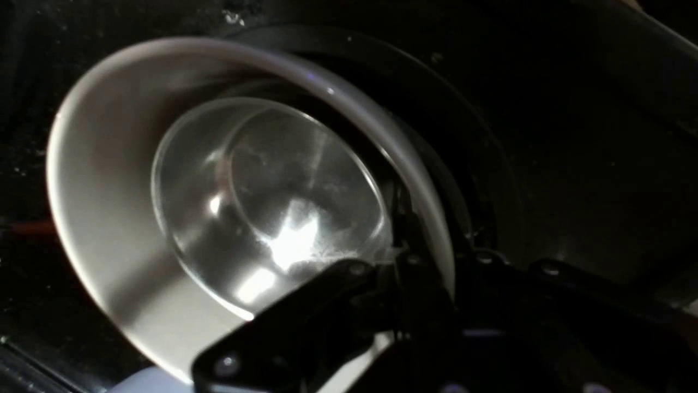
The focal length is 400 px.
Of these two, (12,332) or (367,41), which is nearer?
(367,41)

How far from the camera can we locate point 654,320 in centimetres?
9.8

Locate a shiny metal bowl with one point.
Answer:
(278, 180)

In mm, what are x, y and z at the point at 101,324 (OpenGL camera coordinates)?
(-234, -119, -374)

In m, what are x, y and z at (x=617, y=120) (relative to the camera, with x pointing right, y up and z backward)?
(0.113, 0.033, -0.171)

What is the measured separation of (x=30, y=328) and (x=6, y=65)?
0.294 m

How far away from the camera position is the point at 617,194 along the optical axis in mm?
185

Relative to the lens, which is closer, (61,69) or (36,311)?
(61,69)

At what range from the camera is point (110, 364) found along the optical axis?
0.403m

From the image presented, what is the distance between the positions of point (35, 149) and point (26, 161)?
0.060 ft

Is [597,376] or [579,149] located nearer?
[597,376]

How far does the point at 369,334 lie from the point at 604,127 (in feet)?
0.448

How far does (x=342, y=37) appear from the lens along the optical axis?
18.6cm

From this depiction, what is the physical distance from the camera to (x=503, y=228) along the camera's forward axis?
21.0 cm

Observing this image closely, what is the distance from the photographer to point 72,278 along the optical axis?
13.91 inches

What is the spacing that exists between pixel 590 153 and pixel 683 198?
4.5 centimetres

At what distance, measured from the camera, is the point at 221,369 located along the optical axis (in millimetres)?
82

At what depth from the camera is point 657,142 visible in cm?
17.0
